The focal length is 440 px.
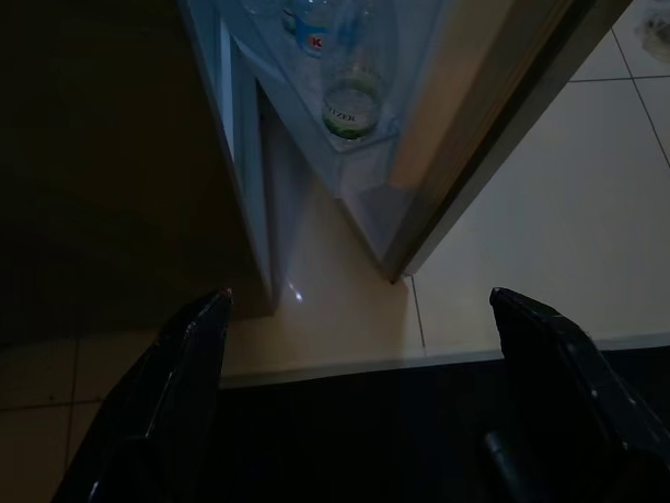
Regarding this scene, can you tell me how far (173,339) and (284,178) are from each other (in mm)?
824

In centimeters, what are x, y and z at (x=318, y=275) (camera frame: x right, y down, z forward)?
(-3.2, 4.6, 83.4)

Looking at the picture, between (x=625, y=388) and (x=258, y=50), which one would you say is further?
(x=258, y=50)

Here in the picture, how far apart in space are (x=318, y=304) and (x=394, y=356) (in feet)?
0.554

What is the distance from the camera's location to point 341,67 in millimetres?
442

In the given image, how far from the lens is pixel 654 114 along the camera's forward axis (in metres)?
0.993

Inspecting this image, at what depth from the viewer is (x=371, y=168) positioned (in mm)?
505

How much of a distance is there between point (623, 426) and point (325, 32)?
43.0 centimetres

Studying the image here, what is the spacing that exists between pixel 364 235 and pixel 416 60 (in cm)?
48.4

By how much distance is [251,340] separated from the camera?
2.599 ft

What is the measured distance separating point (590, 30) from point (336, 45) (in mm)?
246

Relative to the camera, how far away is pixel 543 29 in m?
0.242

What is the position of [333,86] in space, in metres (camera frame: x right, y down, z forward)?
(-0.002, -0.171, 0.453)

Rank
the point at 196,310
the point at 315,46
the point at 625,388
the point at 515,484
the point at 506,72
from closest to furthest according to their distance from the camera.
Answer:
the point at 625,388
the point at 196,310
the point at 506,72
the point at 315,46
the point at 515,484

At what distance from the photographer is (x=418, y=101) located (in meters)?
0.414

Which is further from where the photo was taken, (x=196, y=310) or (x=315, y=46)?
(x=315, y=46)

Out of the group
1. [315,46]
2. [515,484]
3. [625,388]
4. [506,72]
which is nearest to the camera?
[625,388]

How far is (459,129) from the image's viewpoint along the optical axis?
14.78 inches

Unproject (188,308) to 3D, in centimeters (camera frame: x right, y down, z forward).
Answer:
(-3.2, 1.2, 9.4)

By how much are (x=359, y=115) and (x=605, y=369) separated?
0.409 meters

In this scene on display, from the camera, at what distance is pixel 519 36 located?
261mm

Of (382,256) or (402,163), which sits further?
(382,256)

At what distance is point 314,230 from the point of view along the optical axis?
859 mm
